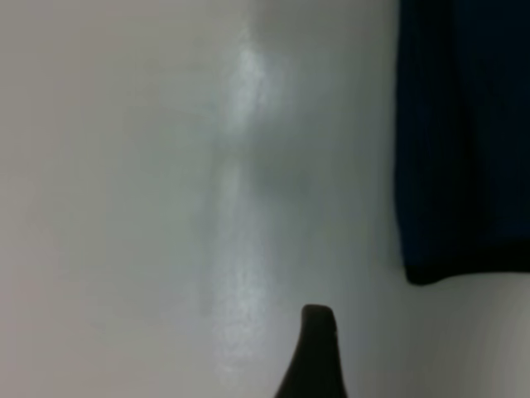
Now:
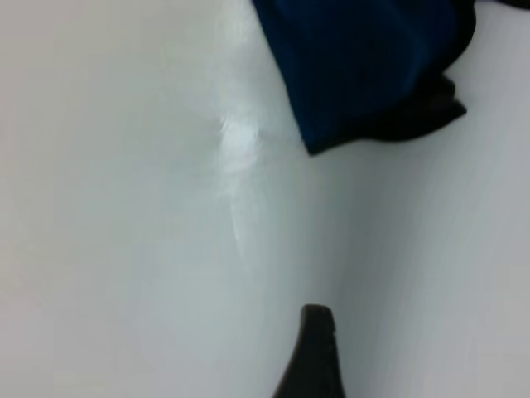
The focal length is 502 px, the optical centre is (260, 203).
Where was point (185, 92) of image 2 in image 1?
[134, 146]
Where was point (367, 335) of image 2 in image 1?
out of view
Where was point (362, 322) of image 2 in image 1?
out of view
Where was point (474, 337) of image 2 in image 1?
out of view
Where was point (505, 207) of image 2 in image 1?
out of view
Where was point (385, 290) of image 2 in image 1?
out of view
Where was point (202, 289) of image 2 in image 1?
out of view
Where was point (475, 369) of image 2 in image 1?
out of view
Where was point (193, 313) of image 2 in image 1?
out of view
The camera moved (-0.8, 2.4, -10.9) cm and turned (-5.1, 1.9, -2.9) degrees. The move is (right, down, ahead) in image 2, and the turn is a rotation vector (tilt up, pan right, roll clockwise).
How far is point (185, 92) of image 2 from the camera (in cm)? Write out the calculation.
Same point in image 1: (134, 146)
Lens distortion: small
Without the rotation = (134, 146) rotated by (5.1, -1.9, 2.9) degrees = (118, 93)
Parallax in x = 118 - 185 = -67 px
Pixels from centre = 118 - 260 = -142 px
Depth = (focal length × move right - pixels from centre × move ahead) / parallax = (502 × (-0.8) - (-142) × (-10.9)) / (-67) = (-401.6 - 1547.8) / (-67) = -1949.4 / (-67) = 29.1 cm
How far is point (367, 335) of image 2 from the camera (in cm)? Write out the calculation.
Same point in image 1: out of view, so can't triangulate
Depth by eye ≈ 36.2 cm
